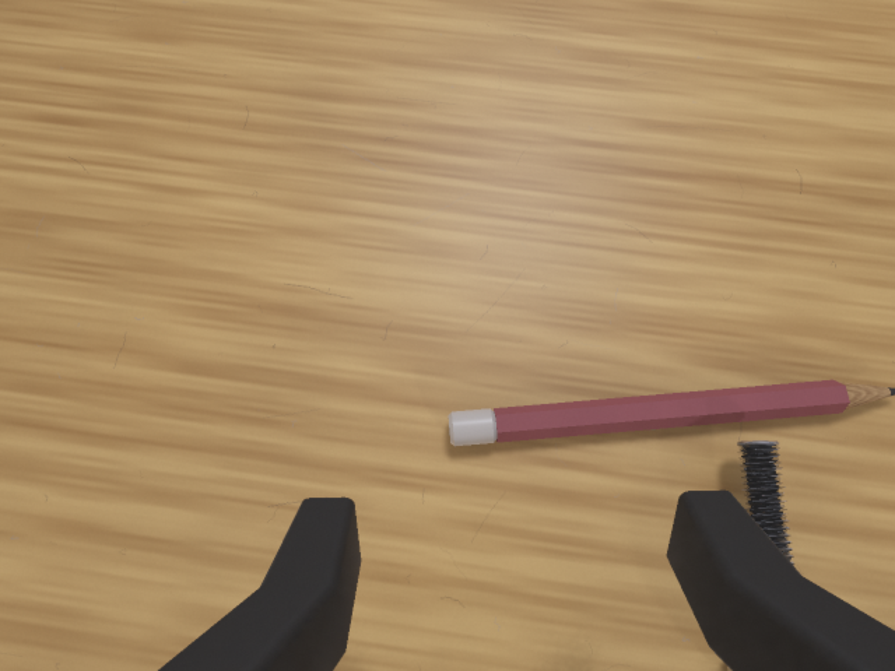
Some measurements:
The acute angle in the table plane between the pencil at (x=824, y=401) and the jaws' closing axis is 4 deg.
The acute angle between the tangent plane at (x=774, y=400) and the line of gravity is 90 deg.
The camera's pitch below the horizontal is 75 deg.
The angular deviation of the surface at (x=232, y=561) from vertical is 90 deg.
